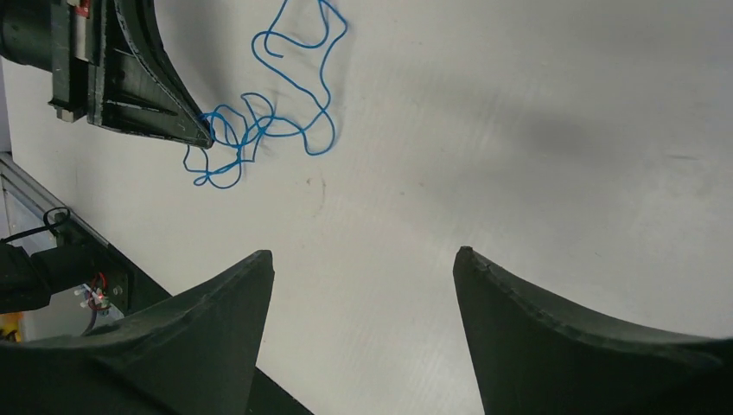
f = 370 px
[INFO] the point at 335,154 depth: 0.295m.
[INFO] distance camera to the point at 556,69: 0.208m.
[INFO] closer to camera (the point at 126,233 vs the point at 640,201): The point at 640,201.
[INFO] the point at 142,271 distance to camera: 0.500m.
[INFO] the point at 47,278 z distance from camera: 0.508m.
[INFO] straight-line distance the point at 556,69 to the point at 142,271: 0.528m.
